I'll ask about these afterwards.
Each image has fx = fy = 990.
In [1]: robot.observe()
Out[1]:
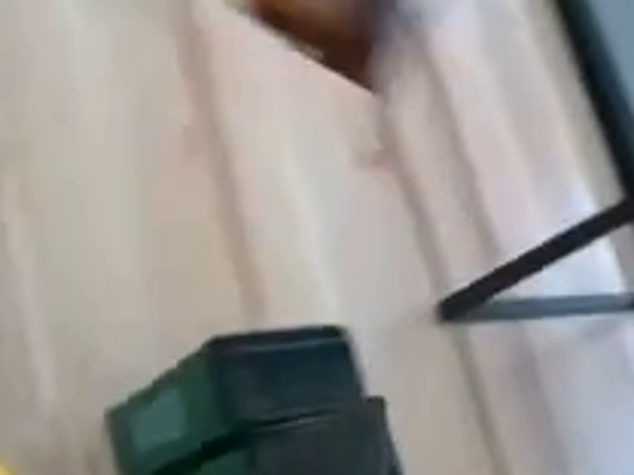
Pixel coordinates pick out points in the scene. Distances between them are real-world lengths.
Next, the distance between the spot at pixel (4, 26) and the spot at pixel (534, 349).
30.2cm
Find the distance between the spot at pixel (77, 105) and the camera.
42.7cm, roughly.
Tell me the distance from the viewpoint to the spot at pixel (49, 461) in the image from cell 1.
Somewhere near 35.6cm.
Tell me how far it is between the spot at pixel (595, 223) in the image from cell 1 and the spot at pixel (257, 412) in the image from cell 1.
Around 18.6cm, point to point.
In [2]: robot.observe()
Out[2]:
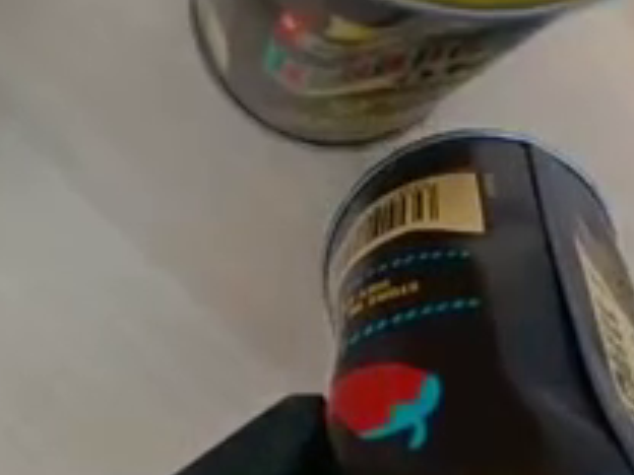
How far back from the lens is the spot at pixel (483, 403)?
8.4cm or so.
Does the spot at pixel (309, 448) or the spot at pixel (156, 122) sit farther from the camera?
The spot at pixel (156, 122) is farther.
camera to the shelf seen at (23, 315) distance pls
About 17.3cm from the camera.
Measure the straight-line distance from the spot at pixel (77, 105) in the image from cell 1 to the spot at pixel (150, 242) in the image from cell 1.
Looks like 6.5cm.
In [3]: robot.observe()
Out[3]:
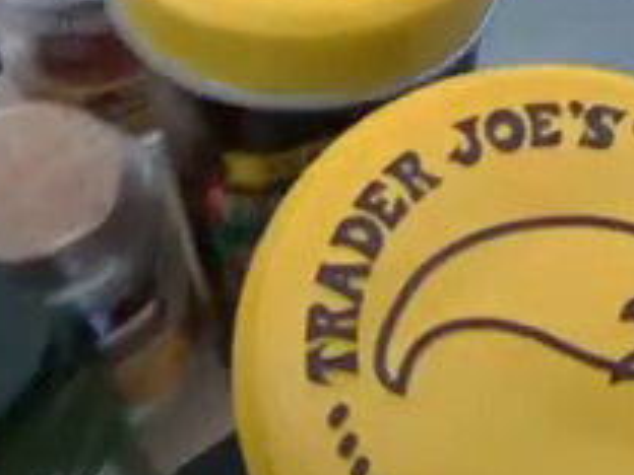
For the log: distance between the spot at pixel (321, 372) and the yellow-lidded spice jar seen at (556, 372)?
They're about 1.7cm apart.
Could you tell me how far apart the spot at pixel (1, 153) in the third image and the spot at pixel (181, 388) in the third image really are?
That's roughly 6.1cm.
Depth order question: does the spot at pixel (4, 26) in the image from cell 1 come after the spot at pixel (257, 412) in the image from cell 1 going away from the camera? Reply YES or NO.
YES.
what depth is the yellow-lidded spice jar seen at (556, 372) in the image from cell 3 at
It's 7.0cm away.
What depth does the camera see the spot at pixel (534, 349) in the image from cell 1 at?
Around 52.7cm.
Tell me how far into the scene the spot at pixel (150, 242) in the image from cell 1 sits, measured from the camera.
Close to 41.9cm.
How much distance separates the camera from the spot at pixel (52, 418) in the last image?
12.5cm from the camera.
